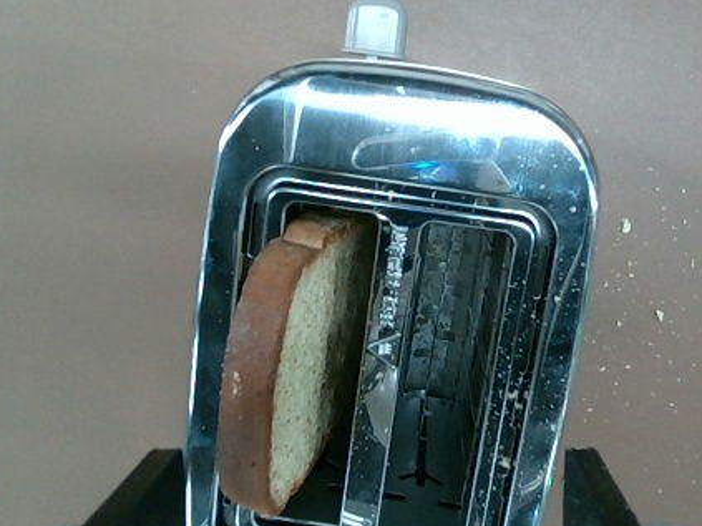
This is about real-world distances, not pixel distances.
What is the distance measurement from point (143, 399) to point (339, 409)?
8.88 inches

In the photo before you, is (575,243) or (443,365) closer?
(575,243)

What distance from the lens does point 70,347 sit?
0.474m

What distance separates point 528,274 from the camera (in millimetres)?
241

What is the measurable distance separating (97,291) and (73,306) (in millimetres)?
20

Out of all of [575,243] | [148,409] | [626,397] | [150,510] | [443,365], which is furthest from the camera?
[148,409]

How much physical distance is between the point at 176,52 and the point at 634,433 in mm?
402

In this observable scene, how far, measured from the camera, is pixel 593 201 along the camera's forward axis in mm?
232

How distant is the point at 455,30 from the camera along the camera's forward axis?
393 mm

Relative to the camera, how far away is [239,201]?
24.7 cm

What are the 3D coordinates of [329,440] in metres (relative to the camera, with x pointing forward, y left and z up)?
(0.295, 0.009, -0.079)

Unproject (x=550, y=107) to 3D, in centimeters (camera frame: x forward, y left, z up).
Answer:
(22.9, -7.4, 5.8)

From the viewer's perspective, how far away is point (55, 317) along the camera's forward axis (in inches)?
18.53

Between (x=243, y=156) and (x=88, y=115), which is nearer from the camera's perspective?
(x=243, y=156)

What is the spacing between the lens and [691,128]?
388 millimetres

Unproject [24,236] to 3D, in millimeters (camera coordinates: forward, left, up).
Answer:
(459, 221, 19)

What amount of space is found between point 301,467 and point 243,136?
5.11 inches

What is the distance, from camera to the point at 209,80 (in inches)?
16.50

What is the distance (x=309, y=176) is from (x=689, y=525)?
1.308 feet

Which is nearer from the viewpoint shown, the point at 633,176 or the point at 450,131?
the point at 450,131

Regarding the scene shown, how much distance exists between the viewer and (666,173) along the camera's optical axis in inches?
15.62

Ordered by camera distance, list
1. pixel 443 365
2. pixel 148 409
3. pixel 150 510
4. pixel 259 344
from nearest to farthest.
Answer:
pixel 150 510 → pixel 259 344 → pixel 443 365 → pixel 148 409

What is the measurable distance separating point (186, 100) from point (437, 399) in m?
0.248
